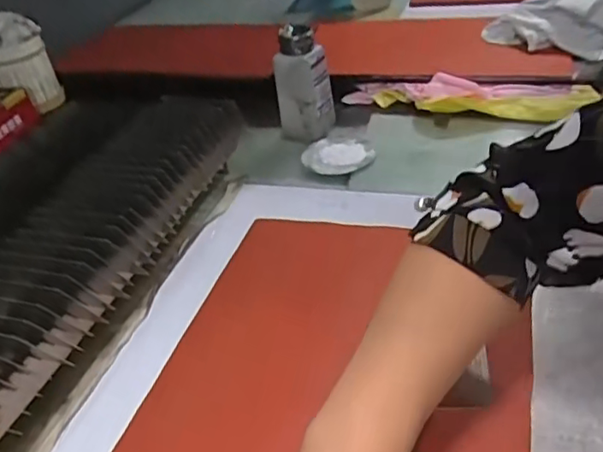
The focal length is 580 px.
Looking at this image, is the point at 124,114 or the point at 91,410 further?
the point at 124,114

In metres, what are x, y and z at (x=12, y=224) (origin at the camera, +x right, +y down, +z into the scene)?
(-0.290, -0.002, 0.605)

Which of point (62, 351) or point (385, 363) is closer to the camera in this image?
point (385, 363)

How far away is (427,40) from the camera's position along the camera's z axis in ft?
3.132

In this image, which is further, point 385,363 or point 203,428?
point 203,428

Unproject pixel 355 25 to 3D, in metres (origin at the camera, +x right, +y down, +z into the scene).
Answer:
(0.092, -0.342, 0.996)

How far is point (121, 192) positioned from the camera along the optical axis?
0.662m

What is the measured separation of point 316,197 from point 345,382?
33.8cm

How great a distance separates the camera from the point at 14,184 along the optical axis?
2.000 ft

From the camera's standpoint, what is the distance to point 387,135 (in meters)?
0.709

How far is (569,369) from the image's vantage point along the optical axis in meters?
0.394

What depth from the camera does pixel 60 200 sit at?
2.109 ft

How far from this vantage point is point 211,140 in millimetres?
626

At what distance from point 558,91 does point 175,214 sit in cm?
47.3

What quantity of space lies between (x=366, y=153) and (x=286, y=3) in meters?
0.647

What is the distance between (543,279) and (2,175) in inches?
20.41

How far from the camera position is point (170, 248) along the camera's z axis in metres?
0.592

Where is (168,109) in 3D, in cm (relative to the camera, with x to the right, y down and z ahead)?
(-14.0, -12.3, 63.0)

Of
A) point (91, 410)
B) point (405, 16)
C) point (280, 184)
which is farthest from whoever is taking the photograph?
point (405, 16)

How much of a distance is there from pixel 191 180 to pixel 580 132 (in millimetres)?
443

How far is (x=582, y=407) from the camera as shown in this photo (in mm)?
366

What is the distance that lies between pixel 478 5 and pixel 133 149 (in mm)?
599

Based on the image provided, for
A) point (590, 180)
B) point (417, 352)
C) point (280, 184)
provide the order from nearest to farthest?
point (590, 180) < point (417, 352) < point (280, 184)
